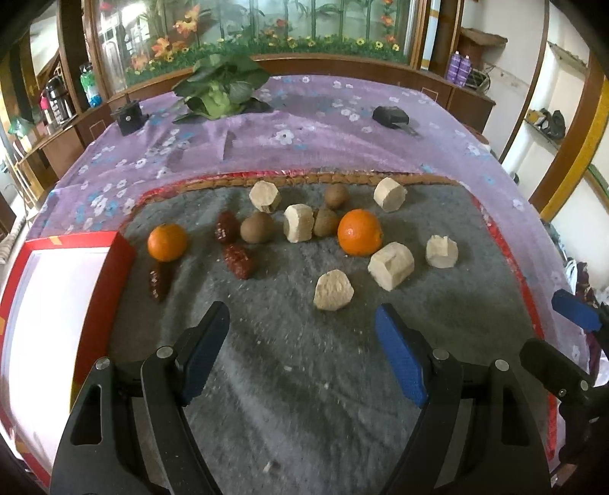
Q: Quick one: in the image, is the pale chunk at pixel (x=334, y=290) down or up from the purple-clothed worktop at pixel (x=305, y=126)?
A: down
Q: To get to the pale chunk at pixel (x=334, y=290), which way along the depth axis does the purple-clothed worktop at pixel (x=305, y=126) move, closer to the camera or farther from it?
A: closer
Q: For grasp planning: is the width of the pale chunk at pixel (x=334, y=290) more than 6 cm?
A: No.
